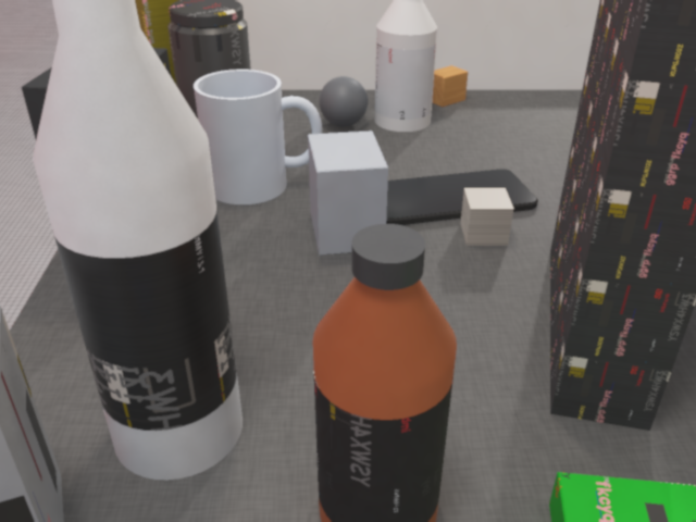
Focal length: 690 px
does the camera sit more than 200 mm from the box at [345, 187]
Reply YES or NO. YES
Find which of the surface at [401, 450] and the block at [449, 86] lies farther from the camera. The block at [449, 86].
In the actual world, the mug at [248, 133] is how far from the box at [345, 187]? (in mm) That's roughly 121 mm.
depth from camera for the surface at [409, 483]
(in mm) Maybe 317 mm.
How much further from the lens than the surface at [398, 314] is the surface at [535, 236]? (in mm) Close to 324 mm.
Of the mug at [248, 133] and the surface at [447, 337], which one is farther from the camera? The mug at [248, 133] is the more distant one.
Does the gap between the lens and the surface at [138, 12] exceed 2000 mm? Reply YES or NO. NO
